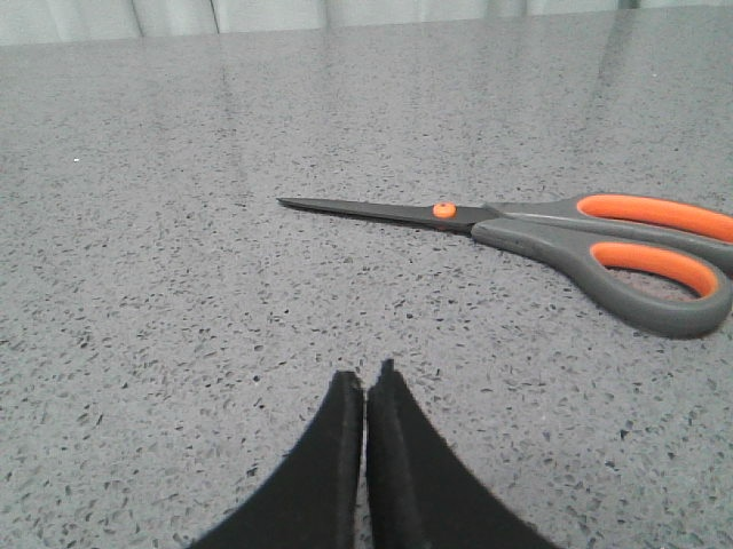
1. what depth is the spot at pixel column 442, row 310 at
About 20.5 cm.
2. Does the spot at pixel column 383, row 286 fall at a range of less than 10 cm from the camera?
No.
3. From the camera, how far is the spot at pixel column 684, row 224?
About 22.9 cm.
